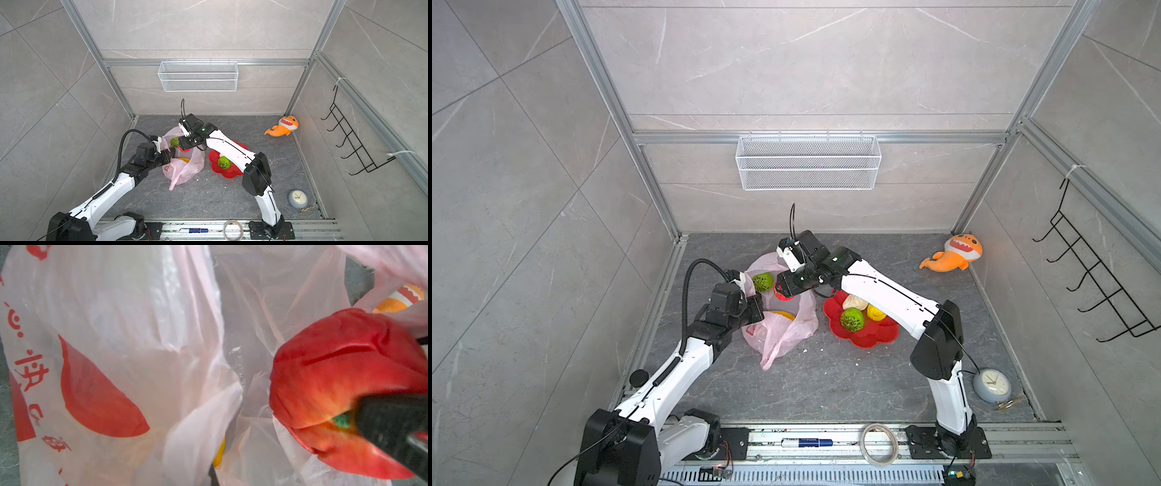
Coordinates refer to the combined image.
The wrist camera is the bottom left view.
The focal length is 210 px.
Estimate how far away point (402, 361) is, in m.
0.077
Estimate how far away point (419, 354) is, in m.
0.079
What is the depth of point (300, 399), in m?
0.092
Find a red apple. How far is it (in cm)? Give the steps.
Pixel: (348, 391)
Edge pixels: (323, 462), (390, 319)
Apparent size = √((390 - 323)² + (462 - 319)²) = 158 px
True size ≈ 6.5 cm
Depth = focal length × true size / apparent size = 210 × 6.5 / 158 = 8.6 cm
